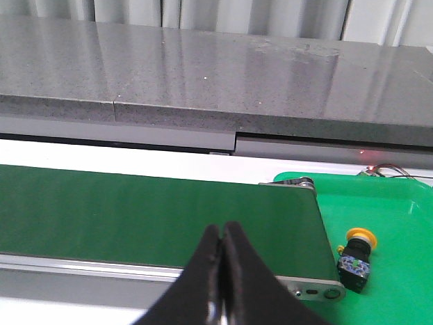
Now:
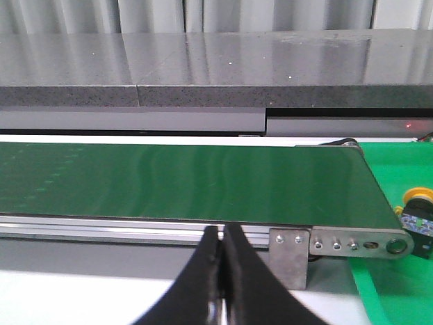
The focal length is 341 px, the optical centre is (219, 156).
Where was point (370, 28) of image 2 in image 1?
[340, 38]
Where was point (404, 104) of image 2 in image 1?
[358, 137]
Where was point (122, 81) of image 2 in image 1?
[99, 95]
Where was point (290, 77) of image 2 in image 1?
[260, 103]
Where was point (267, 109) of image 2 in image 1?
[237, 132]
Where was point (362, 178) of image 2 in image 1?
[311, 224]
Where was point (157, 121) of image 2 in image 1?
[132, 135]
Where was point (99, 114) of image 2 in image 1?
[74, 125]
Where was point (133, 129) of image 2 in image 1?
[108, 140]
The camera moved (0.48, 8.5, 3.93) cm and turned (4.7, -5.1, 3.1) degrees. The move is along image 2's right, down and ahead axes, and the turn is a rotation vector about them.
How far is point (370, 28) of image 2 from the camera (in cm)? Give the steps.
Match in image 1: (340, 38)
Lens distortion: small
Corrected for the turn = (340, 38) rotated by (-4.7, 5.1, -3.1) degrees = (366, 58)
Shift in y = 58 - 28 = 30 px
Pixels from centre = 58 - 156 = -98 px
Depth = (focal length × move down - pixels from centre × move ahead) / shift = (341 × 8.5 - (-98) × 3.93) / 30 = (2898.5 - (-385.14)) / 30 = 3283.64 / 30 = 109.5 cm
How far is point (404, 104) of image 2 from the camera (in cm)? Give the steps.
Match in image 1: (358, 137)
Lens distortion: small
Corrected for the turn = (358, 137) rotated by (-4.7, 5.1, -3.1) degrees = (394, 156)
Shift in y = 156 - 104 = 52 px
Pixels from centre = 156 - 156 = 0 px
Depth = (focal length × move down - pixels from centre × move ahead) / shift = (341 × 8.5 - 0 × 3.93) / 52 = (2898.5 - 0) / 52 = 2898.5 / 52 = 55.7 cm
